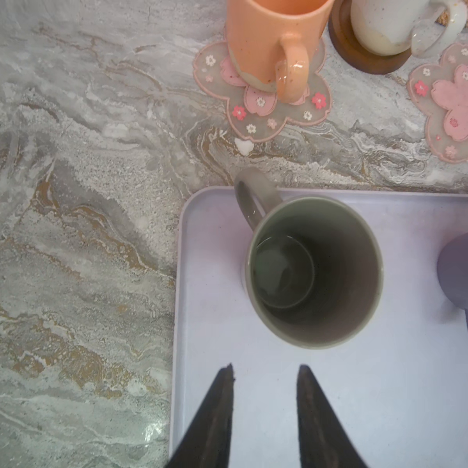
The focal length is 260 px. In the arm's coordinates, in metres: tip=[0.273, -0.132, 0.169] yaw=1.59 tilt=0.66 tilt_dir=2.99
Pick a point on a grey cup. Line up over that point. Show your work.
Grey cup: pixel (314, 271)
Going straight down, the gripper lands at: (240, 320)
Error right in the image ≈ 0.070 m
Error up in the image ≈ 0.043 m
Image right, in the arm's axes = (cos(yaw), sin(yaw)) = (cos(1.59), sin(1.59)) = (-0.019, 1.000)
Image up, in the arm's axes = (-sin(yaw), cos(yaw)) = (-1.000, -0.019)
Move = error right × image right + error up × image up = 0.070 × (-0.019, 1.000) + 0.043 × (-1.000, -0.019) = (-0.044, 0.069) m
Goal = tip + move = (0.273, -0.132) + (-0.044, 0.069) = (0.229, -0.063) m
Distance to move = √((-0.044)² + 0.069²) = 0.082 m
Lined up already (within 0.02 m)? 0.082 ≥ 0.02, so no
